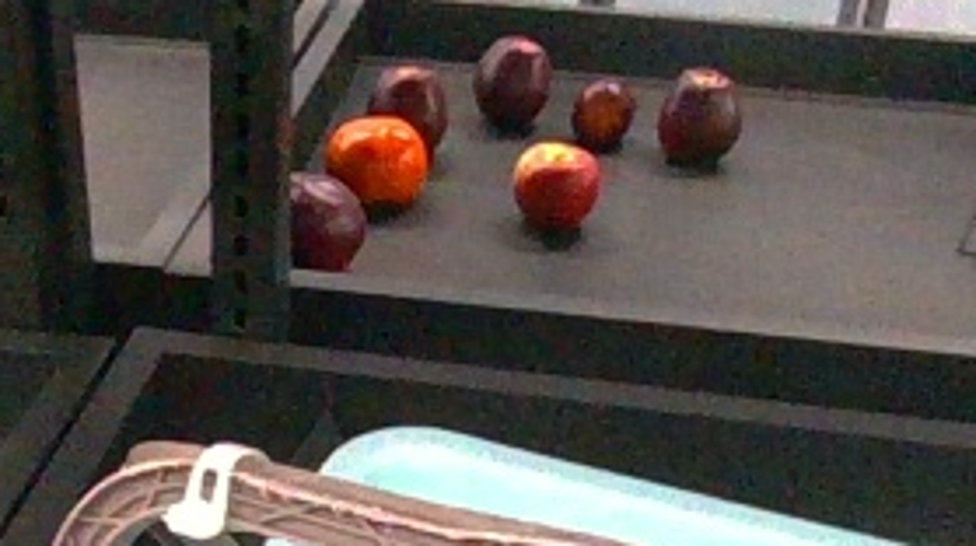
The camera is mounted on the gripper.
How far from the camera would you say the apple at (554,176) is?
Looks like 1.20 metres.
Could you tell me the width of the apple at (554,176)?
Probably around 0.08 metres.
